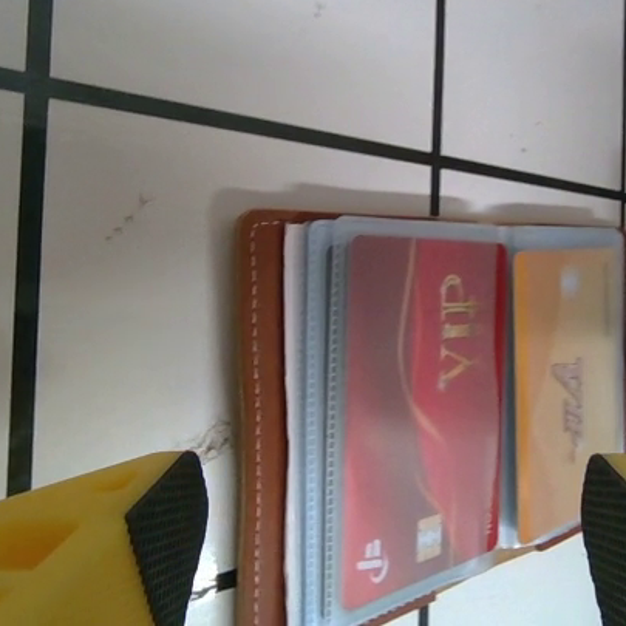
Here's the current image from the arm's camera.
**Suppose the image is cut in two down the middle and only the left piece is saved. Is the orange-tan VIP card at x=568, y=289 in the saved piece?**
No.

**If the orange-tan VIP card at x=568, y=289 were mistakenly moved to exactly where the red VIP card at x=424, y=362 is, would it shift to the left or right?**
Left.

